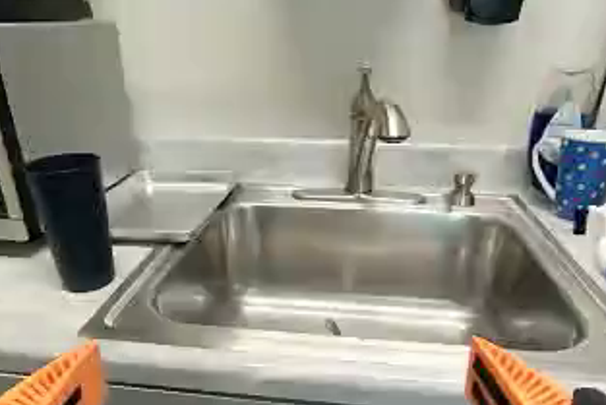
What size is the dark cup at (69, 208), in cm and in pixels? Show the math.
True size ≈ 17.5 cm
Edge pixels: (62, 156), (81, 290)
Size in the image = √((81 − 62)² + (290 − 156)²) = 135 px
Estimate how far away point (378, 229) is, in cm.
86.0
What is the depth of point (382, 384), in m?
0.453
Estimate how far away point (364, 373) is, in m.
0.460
